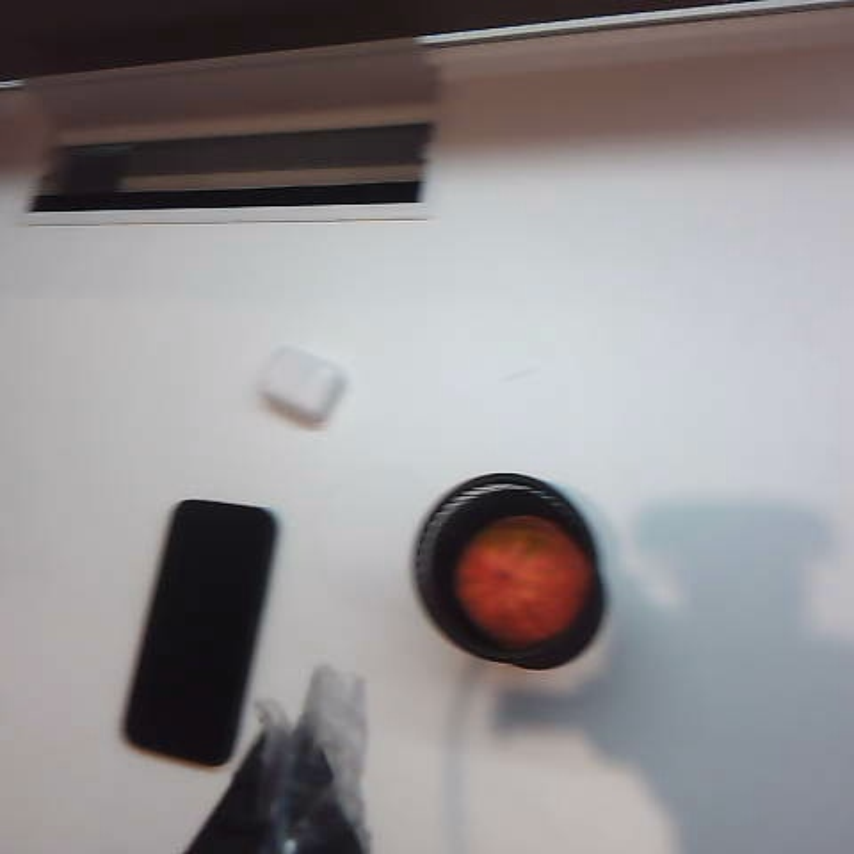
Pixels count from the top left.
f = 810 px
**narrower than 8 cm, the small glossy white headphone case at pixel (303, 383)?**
yep

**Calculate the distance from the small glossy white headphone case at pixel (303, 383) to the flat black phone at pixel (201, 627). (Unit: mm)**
about 175 mm

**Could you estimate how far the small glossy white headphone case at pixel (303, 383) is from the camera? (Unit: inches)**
about 22.0 in

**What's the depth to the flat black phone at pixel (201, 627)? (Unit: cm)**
about 52.9 cm

